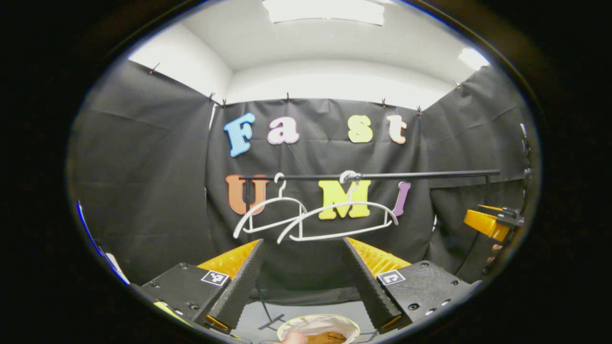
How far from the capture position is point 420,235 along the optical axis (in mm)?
726

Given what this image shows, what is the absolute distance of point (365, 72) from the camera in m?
1.22

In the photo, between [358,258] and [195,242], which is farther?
[195,242]

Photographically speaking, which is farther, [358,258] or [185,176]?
[185,176]

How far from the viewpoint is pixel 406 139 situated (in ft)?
2.79

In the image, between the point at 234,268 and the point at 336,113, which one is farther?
the point at 336,113

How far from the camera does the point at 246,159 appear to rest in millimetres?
933

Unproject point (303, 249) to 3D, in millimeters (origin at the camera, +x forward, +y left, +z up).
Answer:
(816, 10, -486)

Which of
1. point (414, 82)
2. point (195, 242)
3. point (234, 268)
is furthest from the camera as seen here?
point (414, 82)

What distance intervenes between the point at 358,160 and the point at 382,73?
1393 mm

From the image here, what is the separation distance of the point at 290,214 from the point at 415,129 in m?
1.06

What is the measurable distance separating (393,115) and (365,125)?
0.853 feet

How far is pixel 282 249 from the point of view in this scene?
0.82 m

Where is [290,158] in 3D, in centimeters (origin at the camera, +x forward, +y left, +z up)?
(92.0, 8.8, 12.8)

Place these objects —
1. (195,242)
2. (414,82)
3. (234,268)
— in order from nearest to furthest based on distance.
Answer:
(234,268) < (195,242) < (414,82)

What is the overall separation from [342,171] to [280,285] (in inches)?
38.31

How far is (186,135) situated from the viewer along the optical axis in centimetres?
77.8

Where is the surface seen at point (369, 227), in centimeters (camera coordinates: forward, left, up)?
(80.4, -37.9, -33.3)

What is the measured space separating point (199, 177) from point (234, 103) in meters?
0.70

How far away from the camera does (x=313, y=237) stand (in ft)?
2.63

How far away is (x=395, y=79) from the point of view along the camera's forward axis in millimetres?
1156

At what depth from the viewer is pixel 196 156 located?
0.86m

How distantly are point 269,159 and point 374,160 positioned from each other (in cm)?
64.8
